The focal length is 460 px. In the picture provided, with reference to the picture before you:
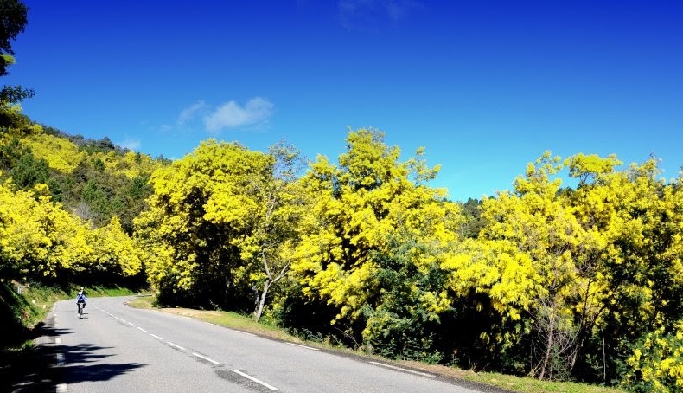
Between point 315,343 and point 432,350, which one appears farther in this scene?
point 315,343

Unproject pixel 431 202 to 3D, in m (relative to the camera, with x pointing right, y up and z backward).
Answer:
(4.27, -0.26, -21.88)

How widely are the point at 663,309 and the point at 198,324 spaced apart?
21.1 metres

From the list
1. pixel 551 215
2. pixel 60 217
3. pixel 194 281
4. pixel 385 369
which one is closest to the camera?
pixel 385 369

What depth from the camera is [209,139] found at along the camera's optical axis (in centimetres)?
3793

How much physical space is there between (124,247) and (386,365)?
71.4 metres

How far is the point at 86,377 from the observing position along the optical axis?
9989 mm

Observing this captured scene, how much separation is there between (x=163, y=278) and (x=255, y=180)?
13483 mm

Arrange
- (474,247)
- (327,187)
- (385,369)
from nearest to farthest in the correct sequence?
(385,369) → (474,247) → (327,187)

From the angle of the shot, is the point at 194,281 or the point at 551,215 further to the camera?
the point at 194,281

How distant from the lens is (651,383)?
12.4 m

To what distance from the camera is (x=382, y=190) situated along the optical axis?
21119mm

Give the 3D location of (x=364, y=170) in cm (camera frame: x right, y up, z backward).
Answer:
(113, 126, -2284)

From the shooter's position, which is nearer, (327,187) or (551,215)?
(551,215)

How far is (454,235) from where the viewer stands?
1991cm

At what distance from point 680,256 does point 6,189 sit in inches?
1828

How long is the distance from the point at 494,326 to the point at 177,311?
2601cm

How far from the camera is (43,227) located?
50409 mm

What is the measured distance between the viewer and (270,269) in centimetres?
3191

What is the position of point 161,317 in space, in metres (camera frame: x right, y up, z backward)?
(-11.40, -7.62, -29.37)

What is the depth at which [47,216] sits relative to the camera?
5066 centimetres

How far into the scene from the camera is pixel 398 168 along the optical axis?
73.4 feet

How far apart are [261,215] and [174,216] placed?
9.80 m
